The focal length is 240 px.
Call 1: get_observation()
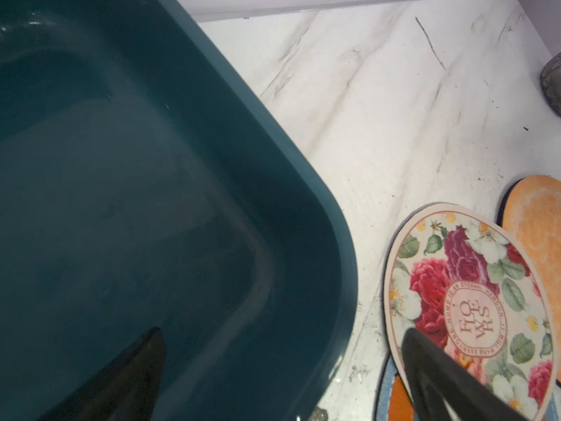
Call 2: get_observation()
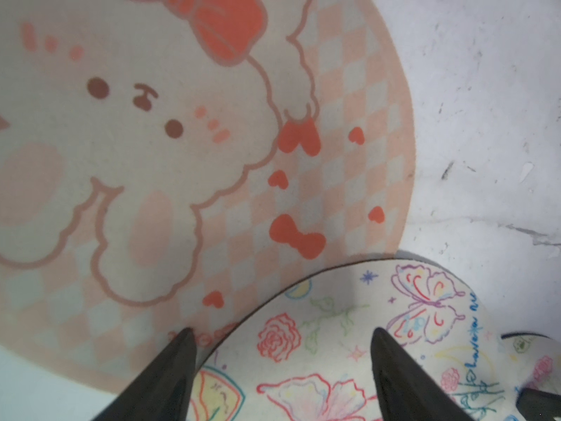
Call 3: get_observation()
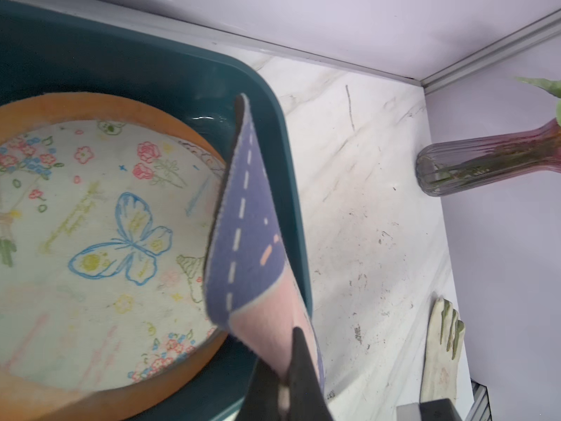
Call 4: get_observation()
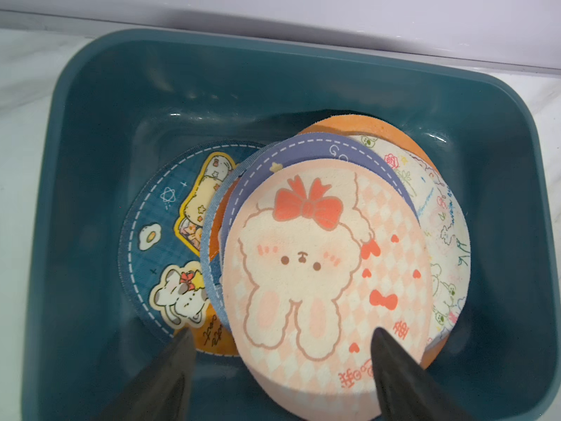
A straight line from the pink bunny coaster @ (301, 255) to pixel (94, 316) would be fifteen centimetres long.
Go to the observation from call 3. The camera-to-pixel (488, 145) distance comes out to thirty-nine centimetres.
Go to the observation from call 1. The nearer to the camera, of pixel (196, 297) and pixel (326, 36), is pixel (196, 297).
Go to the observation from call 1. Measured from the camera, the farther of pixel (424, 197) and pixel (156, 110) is pixel (424, 197).
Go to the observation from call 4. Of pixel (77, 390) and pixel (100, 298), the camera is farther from pixel (100, 298).
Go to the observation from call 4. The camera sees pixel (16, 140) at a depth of twenty centimetres.
